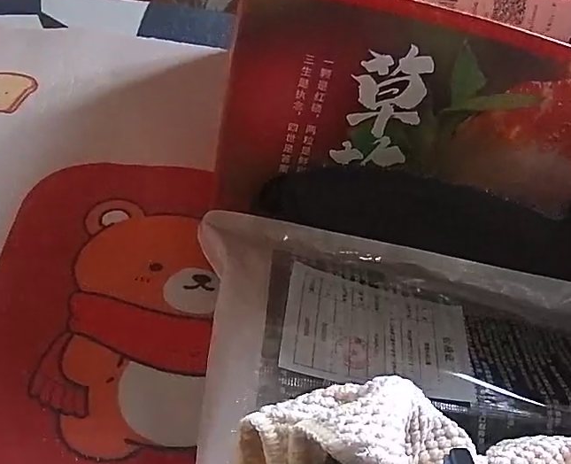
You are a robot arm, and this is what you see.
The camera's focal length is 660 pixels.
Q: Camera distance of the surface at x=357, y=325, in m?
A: 0.240 m
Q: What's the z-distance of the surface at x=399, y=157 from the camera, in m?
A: 0.264 m
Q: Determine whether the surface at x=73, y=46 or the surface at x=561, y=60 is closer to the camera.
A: the surface at x=561, y=60
